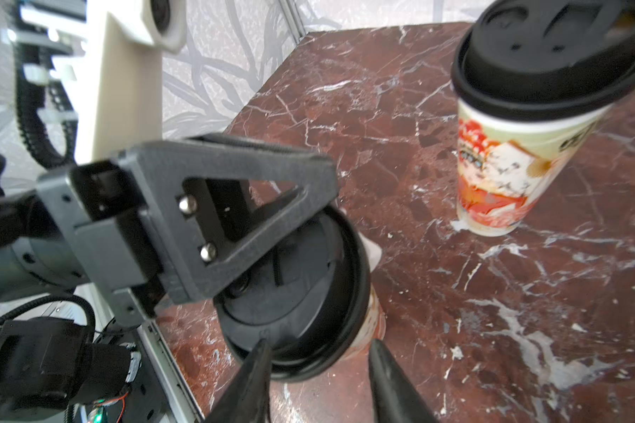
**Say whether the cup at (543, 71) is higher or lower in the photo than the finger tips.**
The cup at (543, 71) is higher in the photo.

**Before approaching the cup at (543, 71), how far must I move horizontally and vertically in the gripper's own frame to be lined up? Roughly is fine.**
The gripper should go 11 cm right and 9 cm up.

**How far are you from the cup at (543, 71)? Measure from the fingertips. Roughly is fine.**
I'd put it at 16 cm.

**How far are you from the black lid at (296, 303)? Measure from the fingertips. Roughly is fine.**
I'd put it at 2 cm.

